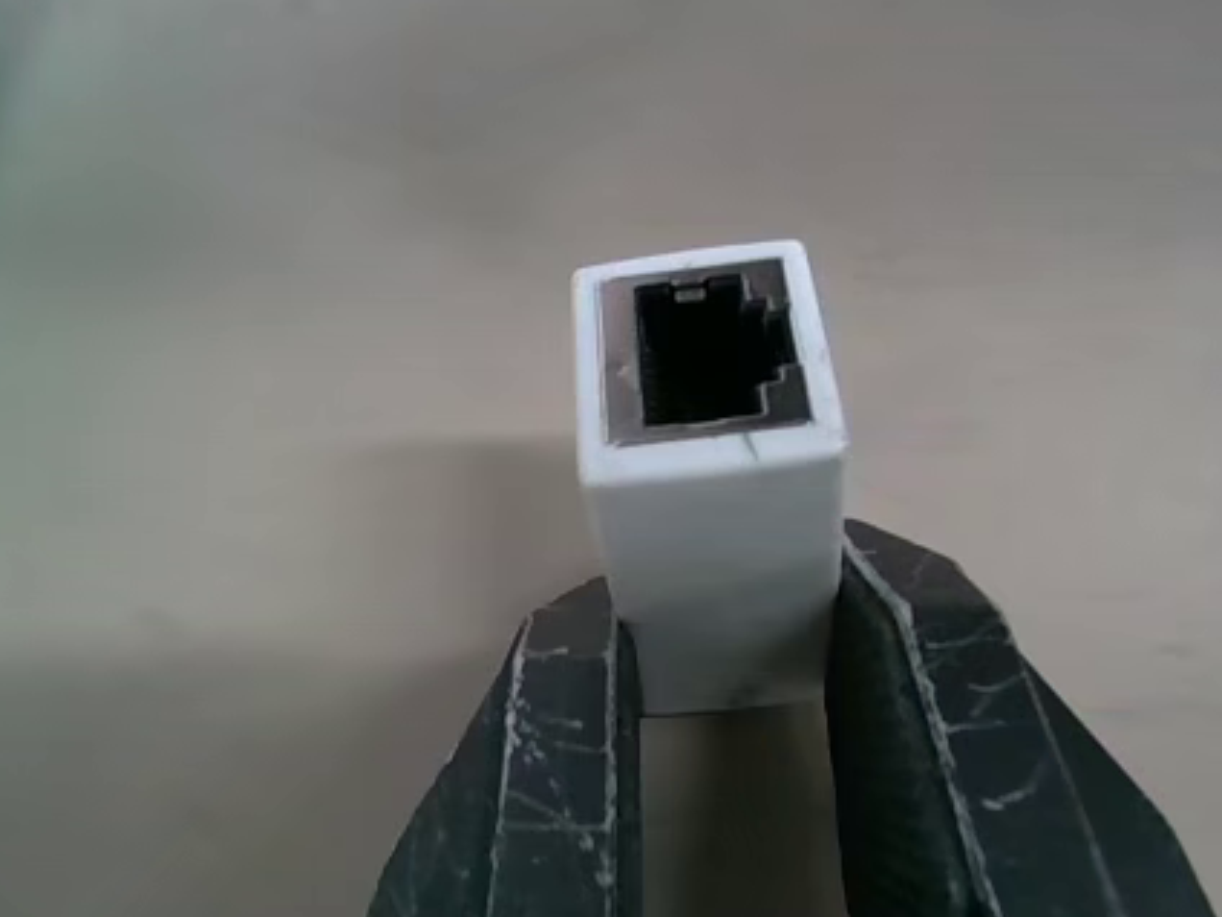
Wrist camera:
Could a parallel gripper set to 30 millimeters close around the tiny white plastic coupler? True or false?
true

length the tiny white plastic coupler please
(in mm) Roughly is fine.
38

